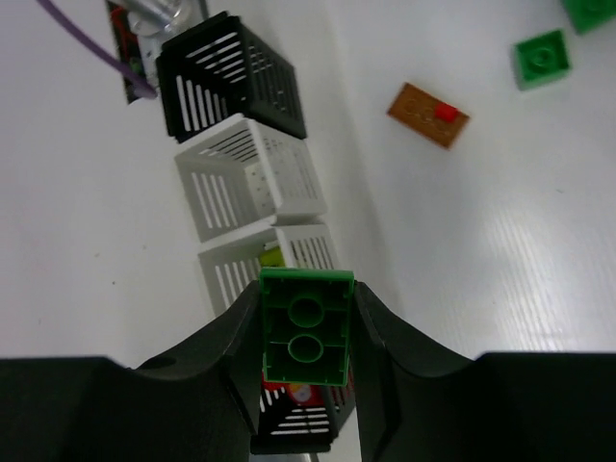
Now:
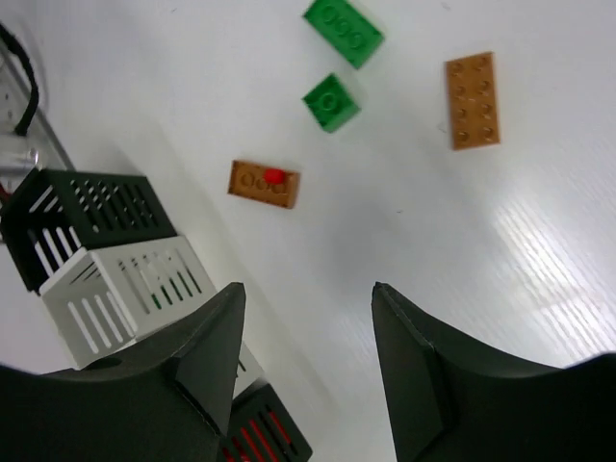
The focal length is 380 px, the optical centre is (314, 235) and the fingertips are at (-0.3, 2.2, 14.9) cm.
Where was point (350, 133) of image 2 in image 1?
[542, 96]
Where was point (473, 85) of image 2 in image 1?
out of view
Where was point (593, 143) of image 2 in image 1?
out of view
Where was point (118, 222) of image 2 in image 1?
[274, 100]
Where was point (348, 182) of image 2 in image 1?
[520, 143]
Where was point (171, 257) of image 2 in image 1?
[296, 155]
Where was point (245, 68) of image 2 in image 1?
out of view
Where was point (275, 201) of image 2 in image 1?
[434, 137]
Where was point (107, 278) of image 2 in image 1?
[260, 149]
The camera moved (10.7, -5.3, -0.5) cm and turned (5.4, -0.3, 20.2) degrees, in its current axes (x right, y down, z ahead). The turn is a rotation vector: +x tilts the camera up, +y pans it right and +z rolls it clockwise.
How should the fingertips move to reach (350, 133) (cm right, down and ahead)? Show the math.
Same point in image 1: (542, 96)
Lens distortion: small
With the camera's turn undone = (542, 96) rotated by (-5.4, 0.3, -20.2) degrees = (482, 67)
Disparity in x = 482 - 350 = 132 px
Pixels from centre = 482 - 314 = 168 px
Depth = (focal length × move right - pixels from centre × move ahead) / disparity = (380 × 10.7 - 168 × (-0.5)) / 132 = (4066 - (-84)) / 132 = 4150 / 132 = 31.4 cm
Right of the camera = (x - centre x) × depth / focal length = (350 - 314) × 31.4 / 380 = 3.0 cm
Down from the camera = (y - centre y) × depth / focal length = (133 - 235) × 31.4 / 380 = -8.4 cm
Offset = (right, down, depth) - fingertips = (3.0, -8.4, 31.4) - (-0.3, 2.2, 14.9) = (3.3, -10.6, 16.5) cm
Would closing now pinch that exact spot? no
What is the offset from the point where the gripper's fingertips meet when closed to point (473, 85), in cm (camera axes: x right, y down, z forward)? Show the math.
Same point in image 1: out of view, so can't triangulate
Estimated depth ≈ 26.4 cm
Right of the camera ≈ 11.1 cm
Down from the camera ≈ -10.6 cm
Offset = (right, down, depth) - fingertips = (11.1, -10.6, 26.4) - (-0.3, 2.2, 14.9) = (11.4, -12.8, 11.5) cm
Would closing now pinch that exact spot? no
